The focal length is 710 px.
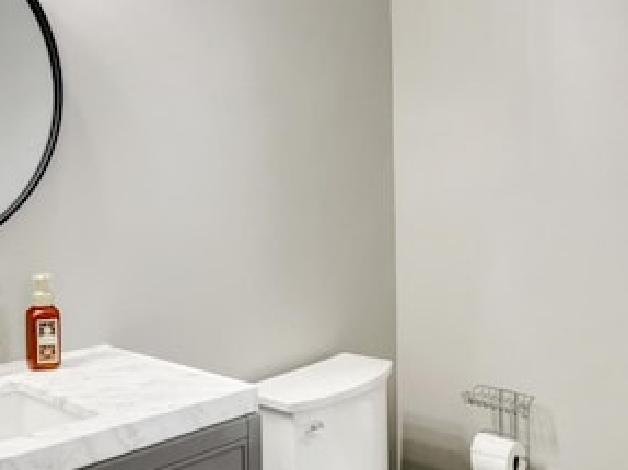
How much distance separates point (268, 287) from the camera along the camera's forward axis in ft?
6.86

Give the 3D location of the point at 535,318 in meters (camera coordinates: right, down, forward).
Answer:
(0.67, 0.25, 2.33)

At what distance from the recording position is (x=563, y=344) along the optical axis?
2.28 metres

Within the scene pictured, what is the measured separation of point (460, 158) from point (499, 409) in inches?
32.0

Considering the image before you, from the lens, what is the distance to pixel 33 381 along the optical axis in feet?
4.43

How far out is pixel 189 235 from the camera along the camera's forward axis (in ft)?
6.05

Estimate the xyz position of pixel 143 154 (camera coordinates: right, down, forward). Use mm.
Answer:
(-425, -201, 1715)

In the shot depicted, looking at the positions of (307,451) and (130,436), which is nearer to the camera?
(130,436)

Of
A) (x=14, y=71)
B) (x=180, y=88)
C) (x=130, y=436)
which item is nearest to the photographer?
(x=130, y=436)

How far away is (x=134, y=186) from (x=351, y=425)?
856 millimetres

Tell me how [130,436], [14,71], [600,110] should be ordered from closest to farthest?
[130,436] → [14,71] → [600,110]

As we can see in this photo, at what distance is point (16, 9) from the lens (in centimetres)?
142

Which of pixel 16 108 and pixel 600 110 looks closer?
pixel 16 108

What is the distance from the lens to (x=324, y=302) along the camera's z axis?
229cm

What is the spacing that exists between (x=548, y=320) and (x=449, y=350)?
1.16 ft

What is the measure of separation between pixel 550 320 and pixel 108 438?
5.20 ft

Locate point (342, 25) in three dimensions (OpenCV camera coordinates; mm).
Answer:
(87, -694, 2333)

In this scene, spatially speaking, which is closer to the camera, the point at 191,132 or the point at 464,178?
the point at 191,132

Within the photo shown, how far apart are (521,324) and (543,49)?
85cm

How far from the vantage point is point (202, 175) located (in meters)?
1.87

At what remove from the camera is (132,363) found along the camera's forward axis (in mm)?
1507

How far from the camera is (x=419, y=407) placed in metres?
2.59

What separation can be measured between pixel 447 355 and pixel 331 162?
773mm
